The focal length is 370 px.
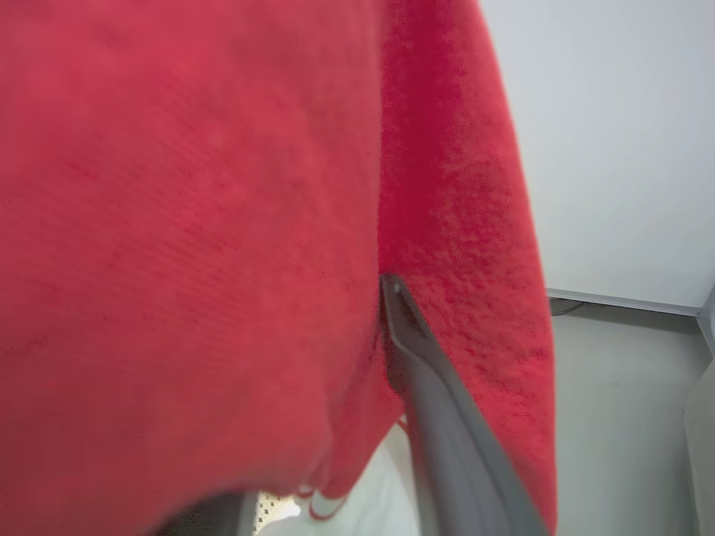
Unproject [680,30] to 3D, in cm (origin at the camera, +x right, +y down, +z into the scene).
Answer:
(38.5, -28.3, 42.1)

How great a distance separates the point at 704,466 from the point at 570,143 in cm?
42.6

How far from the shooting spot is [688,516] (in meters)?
0.449

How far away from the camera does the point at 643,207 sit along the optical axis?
55.4 centimetres

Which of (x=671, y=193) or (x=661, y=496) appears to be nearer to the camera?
(x=661, y=496)

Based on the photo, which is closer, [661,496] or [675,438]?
[661,496]

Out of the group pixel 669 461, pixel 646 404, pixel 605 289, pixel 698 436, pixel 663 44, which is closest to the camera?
pixel 698 436

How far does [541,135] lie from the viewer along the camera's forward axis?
1.805ft

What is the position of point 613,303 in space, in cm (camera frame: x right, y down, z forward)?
(46.3, 6.4, 67.0)

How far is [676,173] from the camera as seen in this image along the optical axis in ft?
1.678

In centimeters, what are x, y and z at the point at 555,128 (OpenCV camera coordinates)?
(28.9, -20.5, 53.7)

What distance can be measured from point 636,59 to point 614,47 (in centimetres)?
3.1

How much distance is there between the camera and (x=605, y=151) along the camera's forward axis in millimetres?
531

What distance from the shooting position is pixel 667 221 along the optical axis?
1.817ft

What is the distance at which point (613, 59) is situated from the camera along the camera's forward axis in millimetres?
464

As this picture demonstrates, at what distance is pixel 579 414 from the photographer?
58.0cm

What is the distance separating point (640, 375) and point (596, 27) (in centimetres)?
54.3

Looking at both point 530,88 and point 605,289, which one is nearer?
point 530,88

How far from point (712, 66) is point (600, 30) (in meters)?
0.138

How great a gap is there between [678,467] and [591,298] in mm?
286

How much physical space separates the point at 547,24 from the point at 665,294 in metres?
0.480

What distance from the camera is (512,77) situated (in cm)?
51.7

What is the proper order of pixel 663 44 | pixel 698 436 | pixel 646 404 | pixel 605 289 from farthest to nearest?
pixel 605 289
pixel 646 404
pixel 663 44
pixel 698 436
